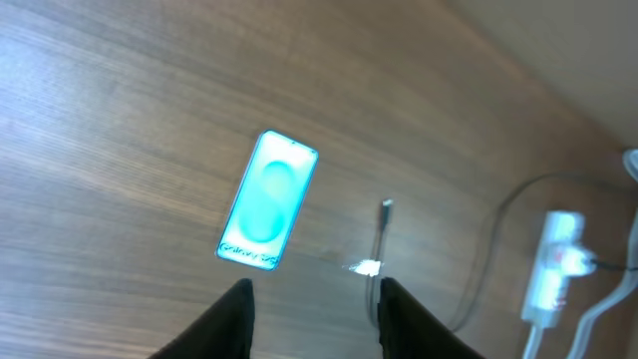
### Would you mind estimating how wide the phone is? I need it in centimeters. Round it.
7 cm

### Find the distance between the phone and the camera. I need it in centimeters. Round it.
36 cm

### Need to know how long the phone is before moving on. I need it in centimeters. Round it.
15 cm

